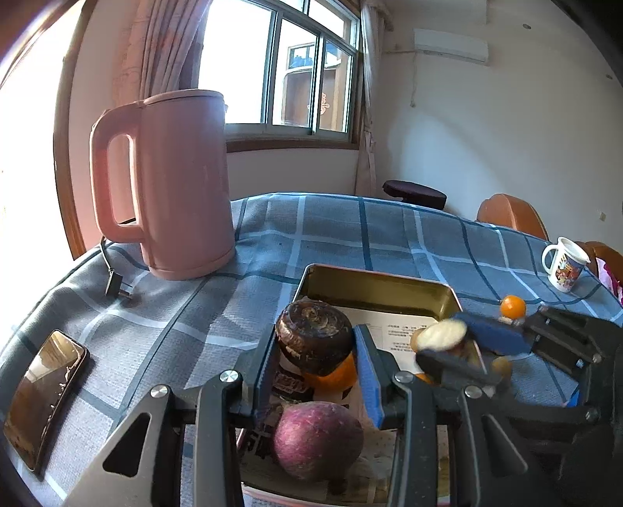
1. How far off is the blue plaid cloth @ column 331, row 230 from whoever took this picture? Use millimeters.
368 mm
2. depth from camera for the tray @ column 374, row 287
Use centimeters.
23.3 cm
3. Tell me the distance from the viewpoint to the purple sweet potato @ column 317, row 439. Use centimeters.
8.4 cm
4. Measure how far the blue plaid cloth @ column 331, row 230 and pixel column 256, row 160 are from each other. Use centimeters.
106.4 cm
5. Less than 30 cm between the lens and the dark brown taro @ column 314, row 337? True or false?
true
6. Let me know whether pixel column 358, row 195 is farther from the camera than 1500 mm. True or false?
true
